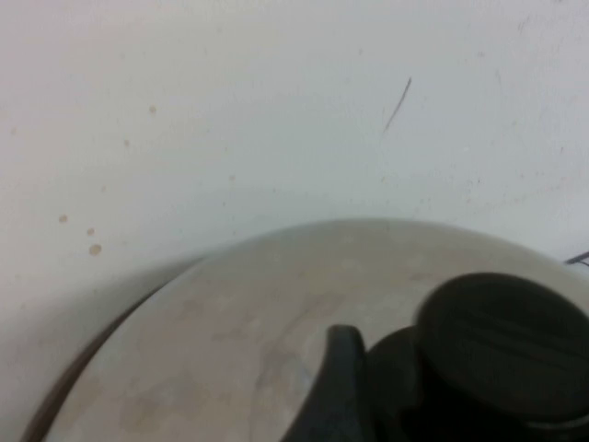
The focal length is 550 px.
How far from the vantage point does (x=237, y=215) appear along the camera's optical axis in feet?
0.790

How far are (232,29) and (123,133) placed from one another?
5.3 cm

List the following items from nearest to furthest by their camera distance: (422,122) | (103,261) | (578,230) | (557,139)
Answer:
(103,261), (422,122), (557,139), (578,230)

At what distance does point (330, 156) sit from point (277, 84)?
0.047 meters

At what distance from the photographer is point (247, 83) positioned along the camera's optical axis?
209mm

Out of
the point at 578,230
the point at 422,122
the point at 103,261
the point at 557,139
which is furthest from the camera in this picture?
the point at 578,230

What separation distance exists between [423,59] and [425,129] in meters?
0.036

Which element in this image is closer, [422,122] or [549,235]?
[422,122]

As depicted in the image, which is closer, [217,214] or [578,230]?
[217,214]

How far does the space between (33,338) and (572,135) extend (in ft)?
0.993

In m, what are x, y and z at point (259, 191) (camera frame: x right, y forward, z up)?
(-0.013, 0.239, 0.016)

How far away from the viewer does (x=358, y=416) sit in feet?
0.256

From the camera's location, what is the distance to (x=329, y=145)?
0.245m

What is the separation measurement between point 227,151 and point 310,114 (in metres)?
0.038

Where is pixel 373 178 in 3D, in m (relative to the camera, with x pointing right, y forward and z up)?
(0.040, 0.270, 0.025)

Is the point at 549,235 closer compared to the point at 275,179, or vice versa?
the point at 275,179

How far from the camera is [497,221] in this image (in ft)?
1.120

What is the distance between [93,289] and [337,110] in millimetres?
125

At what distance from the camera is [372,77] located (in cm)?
23.6

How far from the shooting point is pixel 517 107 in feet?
0.956

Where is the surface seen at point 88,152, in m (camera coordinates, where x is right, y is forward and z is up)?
(-0.070, 0.194, 0.027)

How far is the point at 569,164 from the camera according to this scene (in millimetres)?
342

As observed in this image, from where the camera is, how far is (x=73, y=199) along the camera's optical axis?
0.200 metres
